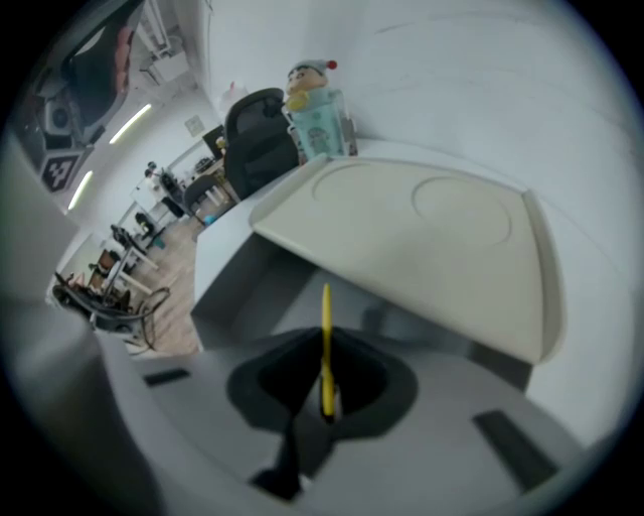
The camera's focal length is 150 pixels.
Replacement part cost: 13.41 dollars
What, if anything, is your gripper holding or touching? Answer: A thin yellow object
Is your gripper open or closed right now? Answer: Closed or nearly closed
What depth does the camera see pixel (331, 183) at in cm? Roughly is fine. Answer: Maybe 15 cm.
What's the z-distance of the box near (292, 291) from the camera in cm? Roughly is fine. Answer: Approximately 16 cm.
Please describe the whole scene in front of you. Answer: Your gripper is in front of a white surface with a grey, box-like container and a pale, flat, tray-like piece with round outlines on it. Behind that are a light teal container with a cartoon figure on top and a black chair. On the left, a room with a wooden-looking floor, desks, chairs and bright ceiling lights stretches away.
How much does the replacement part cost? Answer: The replacement part costs 13.41 dollars.
